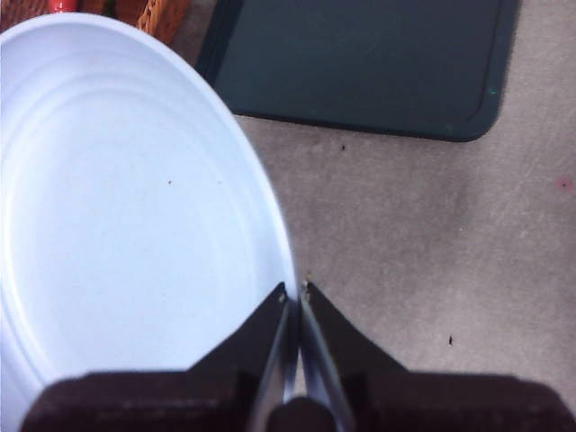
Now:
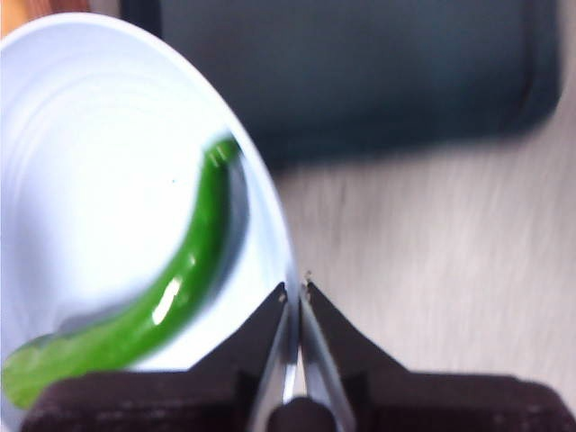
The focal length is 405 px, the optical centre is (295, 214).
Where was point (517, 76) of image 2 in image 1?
[476, 99]
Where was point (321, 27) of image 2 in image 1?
[364, 36]
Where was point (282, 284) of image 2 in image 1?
on the gripper
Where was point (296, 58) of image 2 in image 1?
[341, 50]
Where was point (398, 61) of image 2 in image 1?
[407, 70]
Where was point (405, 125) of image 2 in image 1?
[400, 110]
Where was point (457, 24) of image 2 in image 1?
[450, 59]
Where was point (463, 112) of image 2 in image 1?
[439, 111]
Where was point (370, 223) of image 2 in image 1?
[357, 168]
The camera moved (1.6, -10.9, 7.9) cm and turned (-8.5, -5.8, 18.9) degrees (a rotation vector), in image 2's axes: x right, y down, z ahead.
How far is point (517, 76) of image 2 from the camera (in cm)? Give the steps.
Match in image 1: (476, 99)
Lens distortion: small
Corrected for the turn = (476, 99) rotated by (8.5, 5.8, -18.9) degrees = (477, -44)
Shift in y = -44 - 76 = -120 px
Pixels from centre = -44 - 214 = -258 px
Depth = (focal length * move down - pixels from centre * move ahead) / shift = (405 * (-10.9) - (-258) * 7.9) / (-120) = (-4414.5 - (-2038.2)) / (-120) = -2376.3 / (-120) = 19.8 cm
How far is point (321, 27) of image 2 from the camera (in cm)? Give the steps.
Match in image 1: (364, 36)
Lens distortion: small
Corrected for the turn = (364, 36) rotated by (8.5, 5.8, -18.9) degrees = (335, -66)
Shift in y = -66 - 27 = -93 px
Pixels from centre = -66 - 214 = -280 px
Depth = (focal length * move down - pixels from centre * move ahead) / shift = (405 * (-10.9) - (-280) * 7.9) / (-93) = (-4414.5 - (-2212)) / (-93) = -2202.5 / (-93) = 23.7 cm
